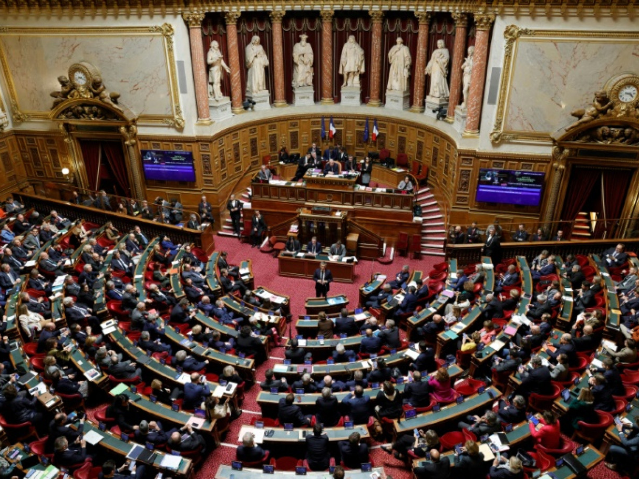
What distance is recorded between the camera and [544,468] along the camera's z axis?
769 centimetres

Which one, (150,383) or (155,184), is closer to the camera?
(150,383)

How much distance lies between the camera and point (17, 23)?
1847 cm

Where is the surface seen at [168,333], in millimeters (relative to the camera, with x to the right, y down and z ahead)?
(-3542, 2221, 11634)

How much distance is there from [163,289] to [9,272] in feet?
13.4

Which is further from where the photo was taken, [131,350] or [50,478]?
[131,350]

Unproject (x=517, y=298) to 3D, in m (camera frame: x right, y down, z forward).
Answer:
(5.07, 1.50, 12.47)

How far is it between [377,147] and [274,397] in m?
14.7

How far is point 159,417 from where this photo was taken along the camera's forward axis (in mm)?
9216

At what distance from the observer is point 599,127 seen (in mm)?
15107

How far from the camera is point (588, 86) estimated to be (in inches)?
594

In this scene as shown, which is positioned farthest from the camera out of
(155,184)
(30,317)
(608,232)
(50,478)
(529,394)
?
(155,184)

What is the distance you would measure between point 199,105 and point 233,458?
1353cm

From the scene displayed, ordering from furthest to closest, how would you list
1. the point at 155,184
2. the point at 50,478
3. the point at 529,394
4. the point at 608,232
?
the point at 155,184
the point at 608,232
the point at 529,394
the point at 50,478

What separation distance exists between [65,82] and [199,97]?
4.88 m

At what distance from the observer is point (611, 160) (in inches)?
608

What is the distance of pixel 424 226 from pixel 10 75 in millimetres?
17222

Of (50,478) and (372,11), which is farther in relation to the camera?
(372,11)

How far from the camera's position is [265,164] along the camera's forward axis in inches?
845

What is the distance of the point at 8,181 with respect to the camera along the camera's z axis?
67.2 ft

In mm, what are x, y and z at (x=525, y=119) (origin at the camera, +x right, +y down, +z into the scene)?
(6817, -3978, 16136)

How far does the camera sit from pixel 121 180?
66.0 ft

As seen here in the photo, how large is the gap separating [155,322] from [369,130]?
13580mm
